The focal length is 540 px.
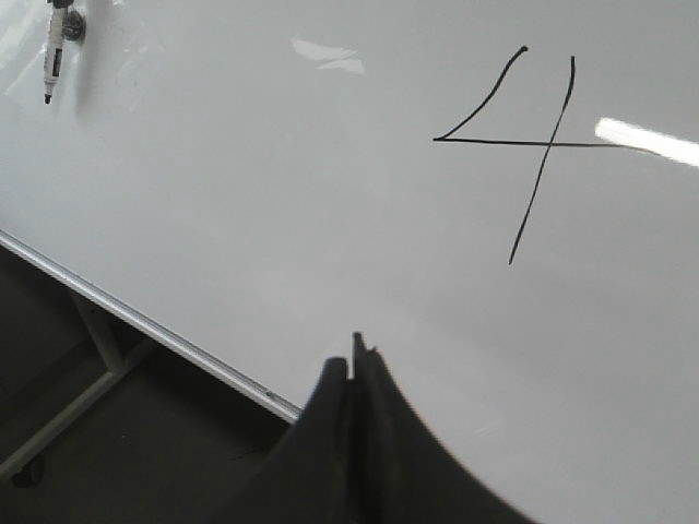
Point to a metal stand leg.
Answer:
[99, 340]

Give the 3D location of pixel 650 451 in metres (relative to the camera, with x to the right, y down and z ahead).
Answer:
(0.191, 0.127, 0.341)

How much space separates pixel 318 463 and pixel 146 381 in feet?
4.583

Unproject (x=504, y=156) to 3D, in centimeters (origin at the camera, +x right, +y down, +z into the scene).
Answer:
(11.0, -6.5, 37.6)

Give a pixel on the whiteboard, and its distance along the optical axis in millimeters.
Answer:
(274, 218), 468 millimeters

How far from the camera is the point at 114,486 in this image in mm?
1185

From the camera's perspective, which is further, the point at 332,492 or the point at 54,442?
the point at 54,442

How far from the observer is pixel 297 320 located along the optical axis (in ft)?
1.541

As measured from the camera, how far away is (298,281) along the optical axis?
1.523 ft

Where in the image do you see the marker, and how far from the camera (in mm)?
[50, 60], 545 mm

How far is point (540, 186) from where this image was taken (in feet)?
1.204

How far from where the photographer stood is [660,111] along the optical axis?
1.092ft

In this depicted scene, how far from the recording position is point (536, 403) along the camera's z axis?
1.227 feet

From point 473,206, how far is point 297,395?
0.751 feet

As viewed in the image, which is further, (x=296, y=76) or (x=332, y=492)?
(x=296, y=76)

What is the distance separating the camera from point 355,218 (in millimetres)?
432

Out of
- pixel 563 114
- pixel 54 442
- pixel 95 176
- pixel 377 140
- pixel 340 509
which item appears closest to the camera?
pixel 340 509

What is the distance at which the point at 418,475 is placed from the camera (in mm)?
71

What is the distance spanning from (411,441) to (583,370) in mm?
321

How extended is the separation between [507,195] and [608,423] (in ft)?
0.534
